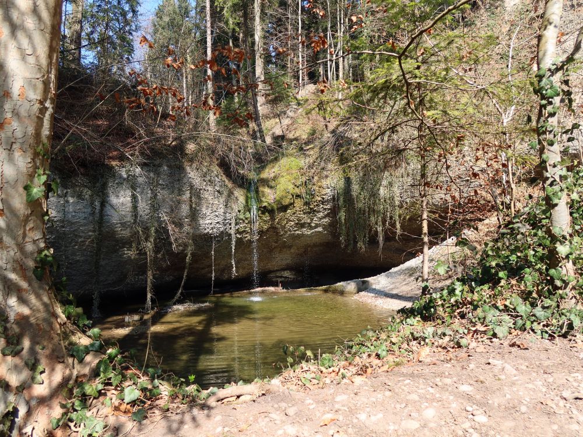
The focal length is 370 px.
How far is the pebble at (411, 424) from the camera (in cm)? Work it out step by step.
Edge pixels: (401, 423), (419, 426)
Physical size ≈ 11.4 cm
Size in the image = √((419 − 401)² + (426 − 423)²) = 18 px
Distance = focal length × physical size ÷ size in the image = 370 × 11.4 ÷ 18 = 234.3 cm
